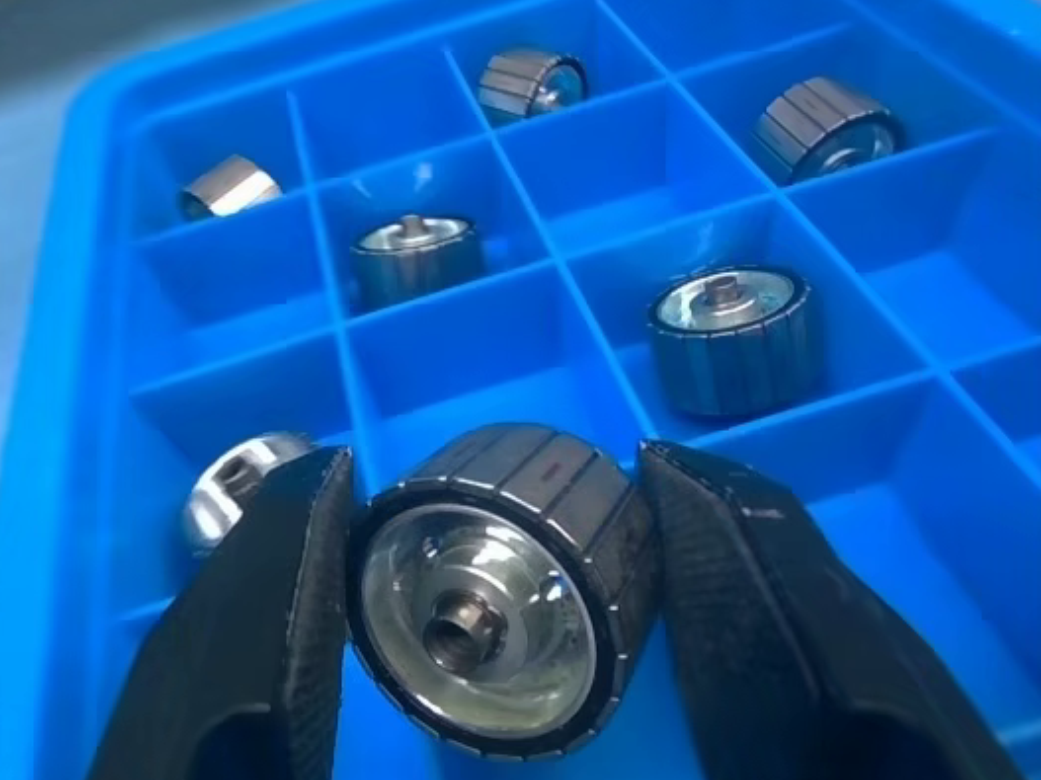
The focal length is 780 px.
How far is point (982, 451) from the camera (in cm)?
12.8
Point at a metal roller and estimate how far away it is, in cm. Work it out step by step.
Position in the image: (502, 571)
Opposite edges: (431, 734), (571, 435)
Size in the image = sqrt((571 - 431)^2 + (734 - 435)^2) = 330 px
Physical size: about 4.2 cm
Distance = focal length * physical size / size in the image = 780 * 4.2 / 330 = 9.9 cm
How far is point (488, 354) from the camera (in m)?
0.191
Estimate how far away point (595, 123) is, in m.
0.216
